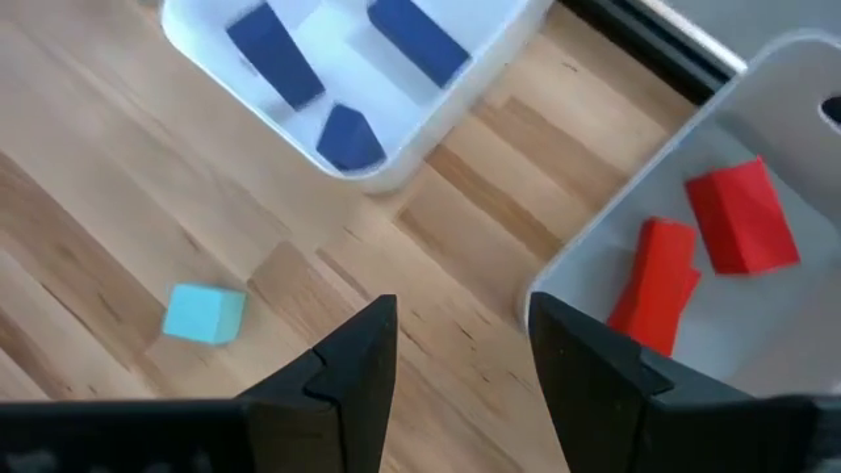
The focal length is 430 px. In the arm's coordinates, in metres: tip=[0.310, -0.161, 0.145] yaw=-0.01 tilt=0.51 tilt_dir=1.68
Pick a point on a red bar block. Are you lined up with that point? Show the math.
Red bar block: at (749, 241)
Going straight down, the gripper lands at: (463, 305)
Offset right in the image ≈ 0.157 m
Offset up in the image ≈ 0.037 m
Image right, in the arm's axes = (cos(yaw), sin(yaw)) = (cos(-0.01), sin(-0.01)) = (1.000, -0.010)
Image up, in the arm's axes = (-sin(yaw), cos(yaw)) = (0.010, 1.000)
Move = offset right × image right + offset up × image up = 0.157 × (1.000, -0.010) + 0.037 × (0.010, 1.000) = (0.157, 0.035) m
New position = tip + move = (0.310, -0.161) + (0.157, 0.035) = (0.467, -0.126) m
Length of the move = √(0.157² + 0.035²) = 0.161 m
Lined up (within 0.02 m)? 0.161 ≥ 0.02, so no
